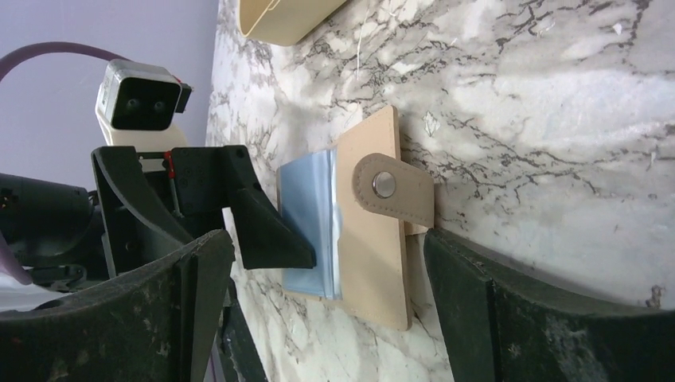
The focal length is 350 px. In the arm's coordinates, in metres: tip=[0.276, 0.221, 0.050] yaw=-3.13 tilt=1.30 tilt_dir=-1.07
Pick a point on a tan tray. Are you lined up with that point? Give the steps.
Tan tray: at (275, 21)
Where the gripper would land, going straight down: (387, 237)
Error right in the picture ≈ -0.079 m
Error up in the picture ≈ 0.151 m
Picture right, in the arm's axes = (cos(yaw), sin(yaw)) = (cos(-3.13), sin(-3.13)) = (-1.000, -0.012)
Picture up, in the arm's axes = (-sin(yaw), cos(yaw)) = (0.012, -1.000)
Move = error right · picture right + error up · picture up = -0.079 · (-1.000, -0.012) + 0.151 · (0.012, -1.000) = (0.081, -0.150) m
New position = tip + move = (0.276, 0.221) + (0.081, -0.150) = (0.357, 0.071) m
Distance to move = √(0.081² + (-0.150)²) = 0.170 m
Lined up (within 0.02 m)? 0.170 ≥ 0.02, so no
